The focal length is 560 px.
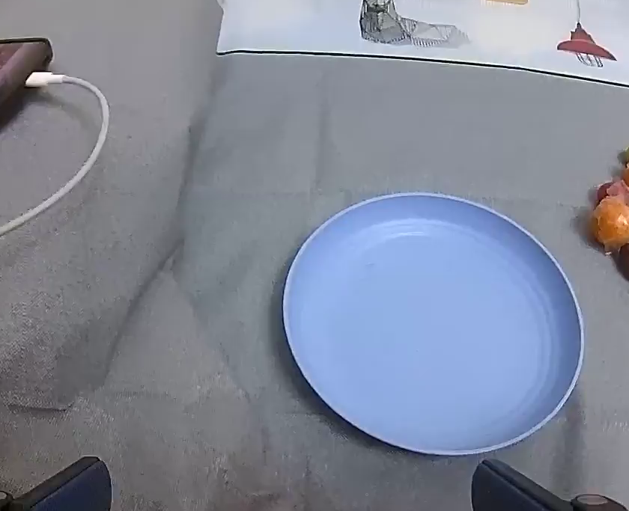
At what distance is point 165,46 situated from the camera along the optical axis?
15.35 inches

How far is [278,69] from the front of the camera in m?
0.557

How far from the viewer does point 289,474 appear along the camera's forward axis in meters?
0.307

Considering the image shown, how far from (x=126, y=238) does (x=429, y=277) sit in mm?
208

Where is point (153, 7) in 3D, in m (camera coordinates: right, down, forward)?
(-0.126, -0.203, 0.405)

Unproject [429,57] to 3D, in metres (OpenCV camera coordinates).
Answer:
(0.125, -0.220, 0.579)

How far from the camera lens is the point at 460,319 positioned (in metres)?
0.370

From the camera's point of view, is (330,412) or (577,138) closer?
(330,412)

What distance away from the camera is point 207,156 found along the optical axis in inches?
18.71

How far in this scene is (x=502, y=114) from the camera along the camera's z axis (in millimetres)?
519

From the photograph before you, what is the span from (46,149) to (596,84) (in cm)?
56.2

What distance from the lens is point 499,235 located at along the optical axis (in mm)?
401

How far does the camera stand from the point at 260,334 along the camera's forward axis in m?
0.364

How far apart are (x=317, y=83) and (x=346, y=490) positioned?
0.391 meters

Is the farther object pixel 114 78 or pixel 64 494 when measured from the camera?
pixel 114 78

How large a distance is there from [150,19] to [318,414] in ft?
1.040

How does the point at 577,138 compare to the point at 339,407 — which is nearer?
the point at 339,407

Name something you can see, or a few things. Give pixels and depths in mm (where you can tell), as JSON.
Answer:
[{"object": "white cable", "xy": [13, 218]}, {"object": "round light-blue plastic plate", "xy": [432, 323], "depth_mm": 368}, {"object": "plain grey woven bedspread", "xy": [387, 129], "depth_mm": 501}]
